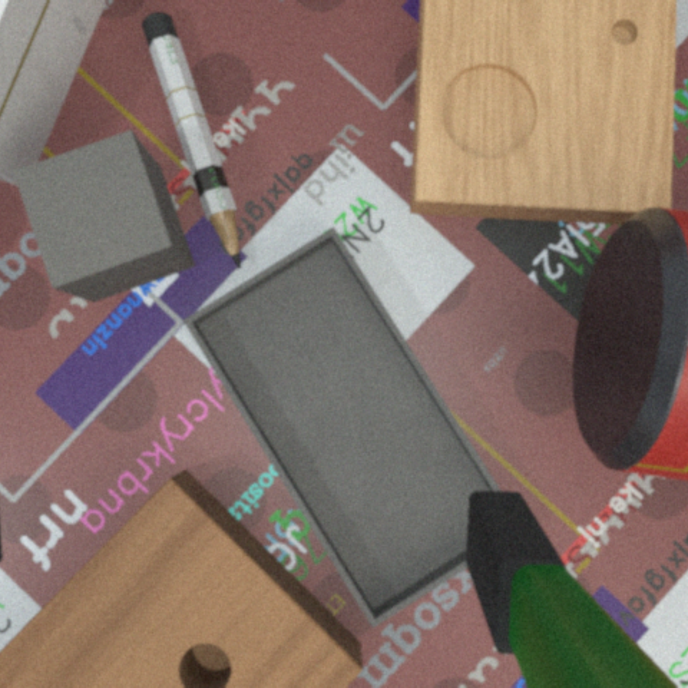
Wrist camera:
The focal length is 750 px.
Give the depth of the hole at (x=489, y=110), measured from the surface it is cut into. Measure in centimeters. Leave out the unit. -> 0.3
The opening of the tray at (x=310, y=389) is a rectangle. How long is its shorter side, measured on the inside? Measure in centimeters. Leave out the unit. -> 5.2
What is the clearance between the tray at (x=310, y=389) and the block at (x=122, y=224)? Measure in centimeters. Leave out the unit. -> 1.6
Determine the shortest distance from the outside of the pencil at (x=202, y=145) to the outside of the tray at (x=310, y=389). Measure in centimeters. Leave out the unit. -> 0.6
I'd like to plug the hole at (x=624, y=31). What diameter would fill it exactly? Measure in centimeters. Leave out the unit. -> 0.8
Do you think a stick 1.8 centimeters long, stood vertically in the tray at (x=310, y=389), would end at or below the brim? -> No
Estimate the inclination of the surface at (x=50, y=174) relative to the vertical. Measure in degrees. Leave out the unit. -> 90
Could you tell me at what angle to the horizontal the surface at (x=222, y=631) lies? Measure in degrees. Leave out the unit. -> 0
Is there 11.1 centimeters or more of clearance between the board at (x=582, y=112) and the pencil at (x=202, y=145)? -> No
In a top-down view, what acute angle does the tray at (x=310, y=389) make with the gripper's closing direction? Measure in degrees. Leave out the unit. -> 57
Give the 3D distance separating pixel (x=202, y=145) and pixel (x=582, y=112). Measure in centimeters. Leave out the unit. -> 12.1
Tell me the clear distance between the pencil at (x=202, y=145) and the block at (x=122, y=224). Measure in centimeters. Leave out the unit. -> 0.9
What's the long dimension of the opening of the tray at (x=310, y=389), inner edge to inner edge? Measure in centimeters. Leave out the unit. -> 10.9
